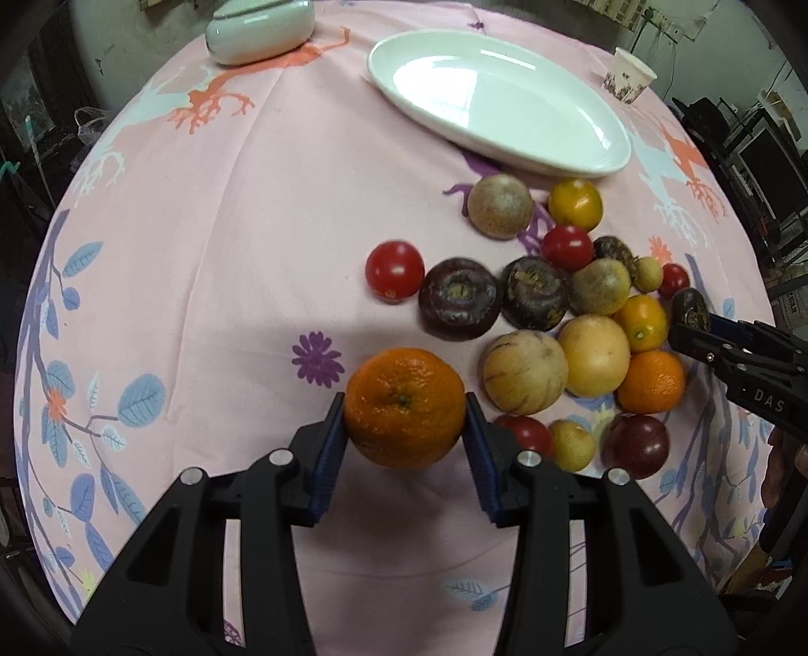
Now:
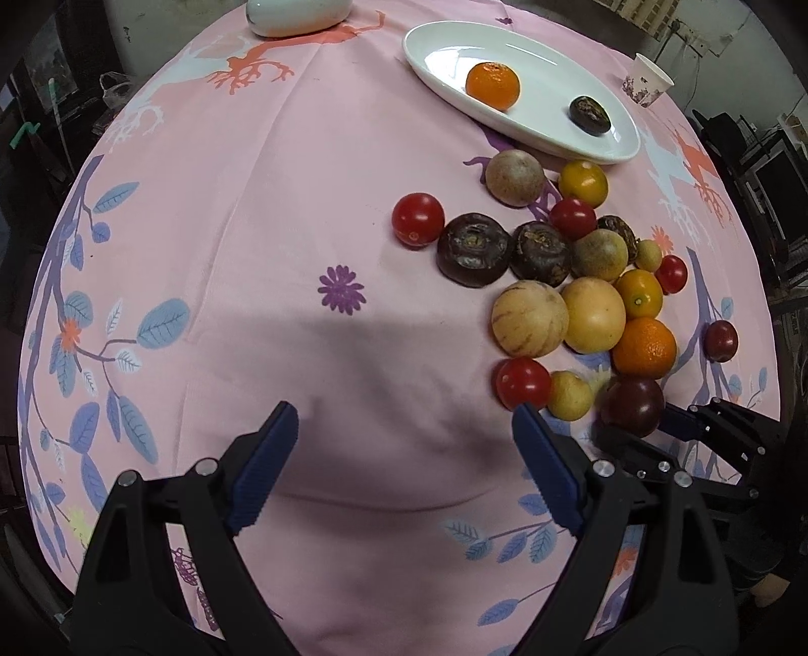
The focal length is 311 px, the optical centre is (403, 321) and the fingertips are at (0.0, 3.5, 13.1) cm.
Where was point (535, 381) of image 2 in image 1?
[534, 442]
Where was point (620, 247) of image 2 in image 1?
[622, 278]
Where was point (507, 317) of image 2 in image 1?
[500, 379]
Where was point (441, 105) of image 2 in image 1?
[413, 128]
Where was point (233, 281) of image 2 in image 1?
[204, 354]
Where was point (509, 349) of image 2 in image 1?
[505, 409]
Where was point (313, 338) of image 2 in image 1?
[292, 413]
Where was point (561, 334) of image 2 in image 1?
[560, 388]
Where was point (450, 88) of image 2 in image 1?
[420, 109]
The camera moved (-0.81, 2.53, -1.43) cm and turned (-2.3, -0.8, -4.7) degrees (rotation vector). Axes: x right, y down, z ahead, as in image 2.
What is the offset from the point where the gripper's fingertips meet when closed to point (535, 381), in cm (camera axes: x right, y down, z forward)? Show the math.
Same point in image 1: (534, 442)
Lens distortion: too large to triangulate
Estimated depth ≈ 14.0 cm
Right of the camera ≈ 6.4 cm
Down from the camera ≈ 2.9 cm
Offset = (right, down, depth) - fingertips = (6.4, 2.9, 14.0) - (0.0, 3.5, 13.1) = (6.4, -0.6, 0.9) cm
Would closing now pinch that exact spot? no
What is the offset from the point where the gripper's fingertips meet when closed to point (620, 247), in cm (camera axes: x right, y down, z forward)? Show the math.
Same point in image 1: (622, 278)
Lens distortion: too large to triangulate
Estimated depth ≈ 15.1 cm
Right of the camera ≈ 13.1 cm
Down from the camera ≈ -4.5 cm
Offset = (right, down, depth) - fingertips = (13.1, -4.5, 15.1) - (0.0, 3.5, 13.1) = (13.1, -8.0, 2.0) cm
Would closing now pinch that exact spot? no
